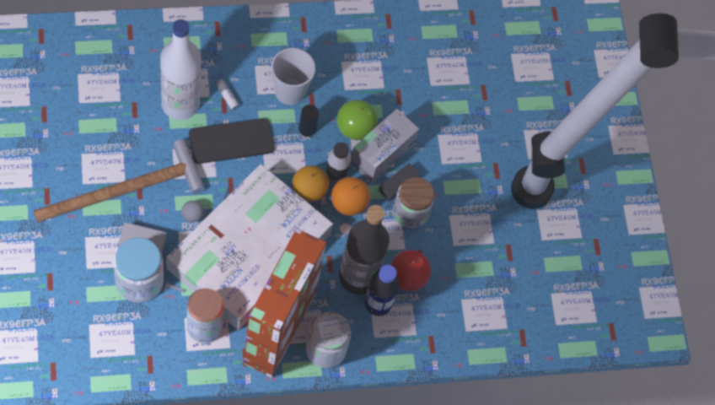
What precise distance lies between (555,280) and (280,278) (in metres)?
0.62

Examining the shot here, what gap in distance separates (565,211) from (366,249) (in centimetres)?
50.1

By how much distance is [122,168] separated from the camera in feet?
10.45

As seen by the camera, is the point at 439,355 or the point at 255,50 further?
the point at 255,50

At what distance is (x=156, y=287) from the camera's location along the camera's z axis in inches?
119.61

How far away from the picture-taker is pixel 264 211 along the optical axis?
122.57 inches

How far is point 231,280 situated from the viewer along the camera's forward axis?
10.003 ft

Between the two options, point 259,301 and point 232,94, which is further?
point 232,94

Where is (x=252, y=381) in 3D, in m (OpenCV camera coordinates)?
(-0.195, 0.332, 3.033)

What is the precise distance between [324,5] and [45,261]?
31.13 inches

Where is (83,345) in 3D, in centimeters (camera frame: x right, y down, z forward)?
(-50.7, 26.5, 302.9)

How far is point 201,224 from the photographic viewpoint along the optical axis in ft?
10.13

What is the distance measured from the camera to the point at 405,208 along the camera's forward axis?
10.246 ft

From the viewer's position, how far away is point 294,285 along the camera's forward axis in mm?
2837

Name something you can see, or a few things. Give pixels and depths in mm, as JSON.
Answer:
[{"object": "bottle", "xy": [382, 291], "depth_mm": 3005}, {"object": "box", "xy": [384, 145], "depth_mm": 3180}]

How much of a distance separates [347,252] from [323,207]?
218 millimetres

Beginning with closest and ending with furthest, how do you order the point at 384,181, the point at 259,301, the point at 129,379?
the point at 259,301 → the point at 129,379 → the point at 384,181

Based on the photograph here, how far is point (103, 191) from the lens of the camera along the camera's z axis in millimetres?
3131
